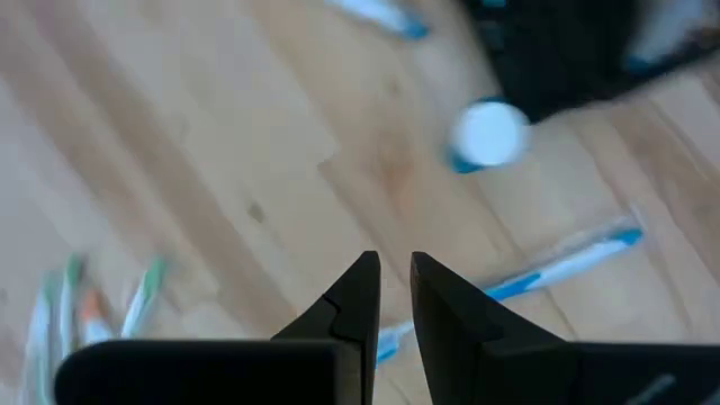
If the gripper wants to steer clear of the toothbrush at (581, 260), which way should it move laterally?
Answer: left
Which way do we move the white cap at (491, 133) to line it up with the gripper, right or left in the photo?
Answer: left
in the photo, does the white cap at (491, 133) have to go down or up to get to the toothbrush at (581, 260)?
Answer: down
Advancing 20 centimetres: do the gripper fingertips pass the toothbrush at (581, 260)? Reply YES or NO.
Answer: YES
